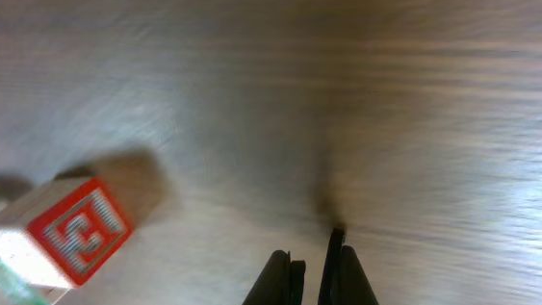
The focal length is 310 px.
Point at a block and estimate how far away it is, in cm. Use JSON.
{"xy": [59, 231], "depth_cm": 10.3}
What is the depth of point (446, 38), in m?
0.06
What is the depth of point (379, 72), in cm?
7.0
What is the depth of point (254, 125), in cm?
8.8
